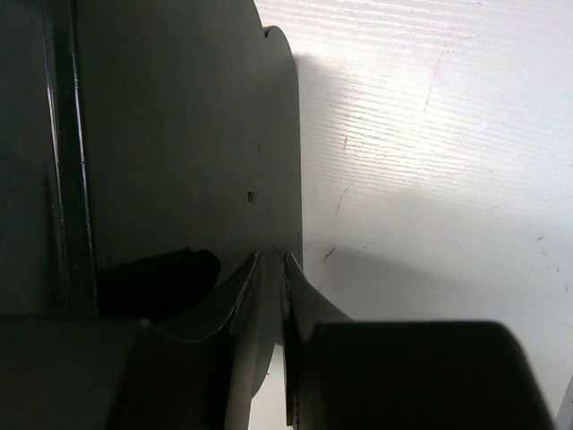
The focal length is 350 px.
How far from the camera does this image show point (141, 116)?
3.71 inches

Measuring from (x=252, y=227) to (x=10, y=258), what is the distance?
10.3cm

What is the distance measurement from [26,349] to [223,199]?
11.1cm

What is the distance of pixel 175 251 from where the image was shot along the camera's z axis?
10.9 cm

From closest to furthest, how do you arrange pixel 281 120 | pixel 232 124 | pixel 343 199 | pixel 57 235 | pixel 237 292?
pixel 57 235 → pixel 237 292 → pixel 232 124 → pixel 281 120 → pixel 343 199

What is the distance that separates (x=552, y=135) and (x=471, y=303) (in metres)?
0.112

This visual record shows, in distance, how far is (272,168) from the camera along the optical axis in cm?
19.8

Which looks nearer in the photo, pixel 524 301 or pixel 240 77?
pixel 240 77

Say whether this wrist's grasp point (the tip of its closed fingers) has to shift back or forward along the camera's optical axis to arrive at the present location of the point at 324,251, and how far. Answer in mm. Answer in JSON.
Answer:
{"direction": "forward", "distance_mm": 102}

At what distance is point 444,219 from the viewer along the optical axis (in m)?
0.225

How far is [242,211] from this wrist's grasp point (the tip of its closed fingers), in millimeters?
27

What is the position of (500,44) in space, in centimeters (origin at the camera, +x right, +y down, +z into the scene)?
(12.6, -10.4, 20.5)

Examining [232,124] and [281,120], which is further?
[281,120]

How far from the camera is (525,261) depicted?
0.214 m

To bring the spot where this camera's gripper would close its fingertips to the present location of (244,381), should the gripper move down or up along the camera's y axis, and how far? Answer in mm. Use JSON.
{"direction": "down", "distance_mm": 29}

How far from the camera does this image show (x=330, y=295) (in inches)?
9.99

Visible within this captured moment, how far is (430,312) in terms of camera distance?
0.769 feet

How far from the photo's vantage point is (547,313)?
0.214 metres

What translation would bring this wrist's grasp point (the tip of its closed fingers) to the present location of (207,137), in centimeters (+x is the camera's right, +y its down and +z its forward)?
(-2.3, -4.7, -2.0)

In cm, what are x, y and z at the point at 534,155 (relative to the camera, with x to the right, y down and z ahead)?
(14.7, -3.9, 20.7)

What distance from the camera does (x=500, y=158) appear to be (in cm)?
21.2

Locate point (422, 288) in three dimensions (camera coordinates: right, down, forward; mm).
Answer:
(91, 46, 234)

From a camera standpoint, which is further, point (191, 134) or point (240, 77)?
point (240, 77)

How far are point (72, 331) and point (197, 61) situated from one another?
11.1 cm

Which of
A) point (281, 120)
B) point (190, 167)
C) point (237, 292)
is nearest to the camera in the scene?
point (237, 292)

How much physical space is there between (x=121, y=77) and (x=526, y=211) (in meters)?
0.227

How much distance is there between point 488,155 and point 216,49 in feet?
0.565
